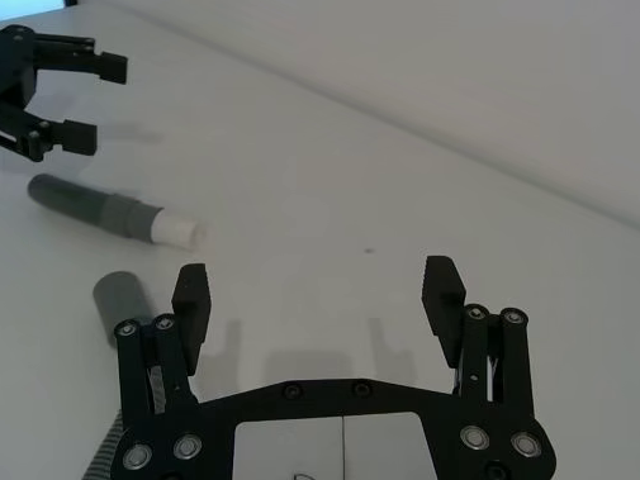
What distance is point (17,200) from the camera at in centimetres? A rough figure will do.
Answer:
About 37 centimetres.
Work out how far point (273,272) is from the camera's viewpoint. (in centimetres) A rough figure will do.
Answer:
About 34 centimetres.
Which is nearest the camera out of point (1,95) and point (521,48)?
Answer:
Point (1,95).
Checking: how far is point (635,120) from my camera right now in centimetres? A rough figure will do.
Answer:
About 38 centimetres.
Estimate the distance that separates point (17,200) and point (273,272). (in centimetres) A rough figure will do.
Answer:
About 21 centimetres.
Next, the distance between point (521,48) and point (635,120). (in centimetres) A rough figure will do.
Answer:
About 10 centimetres.
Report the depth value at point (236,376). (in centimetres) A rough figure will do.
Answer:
About 29 centimetres.
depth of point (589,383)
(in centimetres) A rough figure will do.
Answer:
About 30 centimetres.
